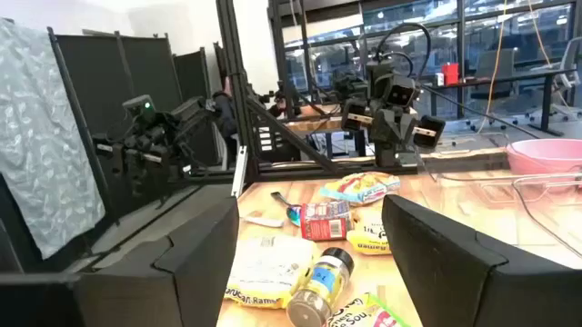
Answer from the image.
Direction to move the gripper sideways, away from the black cap at (336, 252): left.
To get to the spot where the black cap at (336, 252) is, the small bottle at (310, 307) should go, by the camera's axes, 0.038 meters to the right, 0.033 meters up and 0.072 meters forward.
